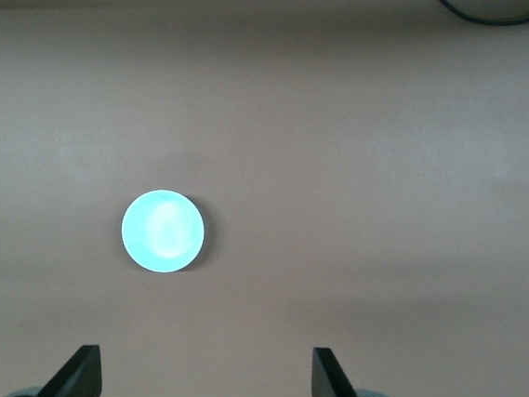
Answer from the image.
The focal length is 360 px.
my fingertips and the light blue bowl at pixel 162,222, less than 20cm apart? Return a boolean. false
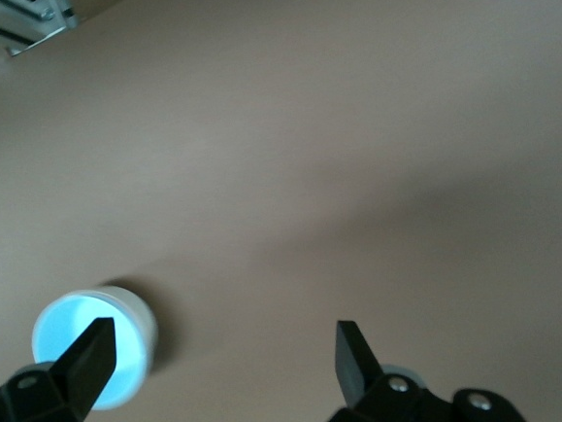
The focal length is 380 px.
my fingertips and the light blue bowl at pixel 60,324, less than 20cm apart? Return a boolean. false
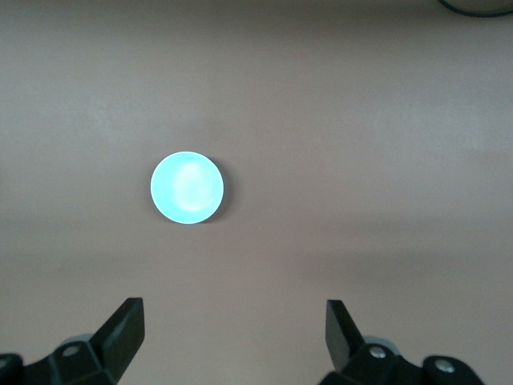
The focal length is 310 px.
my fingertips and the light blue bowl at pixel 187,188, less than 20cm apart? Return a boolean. false
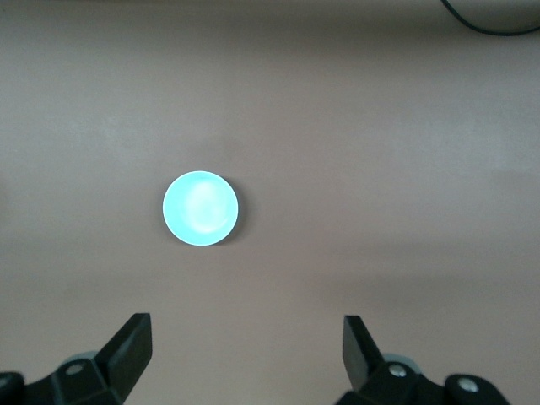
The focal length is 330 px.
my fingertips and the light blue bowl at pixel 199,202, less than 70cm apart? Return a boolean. true
